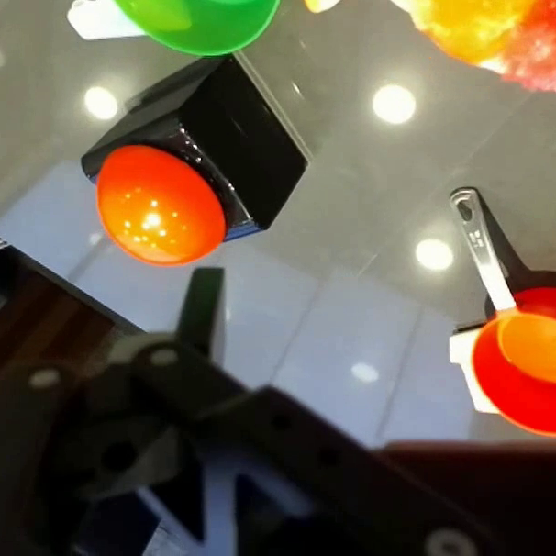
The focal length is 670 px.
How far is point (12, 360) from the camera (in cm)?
242.4
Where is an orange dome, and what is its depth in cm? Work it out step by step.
Location: (160, 208)
Endpoints: (98, 174), (219, 243)
Apparent size = sqrt((219 - 98)**2 + (243 - 174)**2) = 139 px
Real size ~ 8.6 cm
Distance = focal length * real size / apparent size = 670 * 8.6 / 139 = 41.5 cm
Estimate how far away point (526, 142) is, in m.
0.397
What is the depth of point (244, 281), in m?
0.595
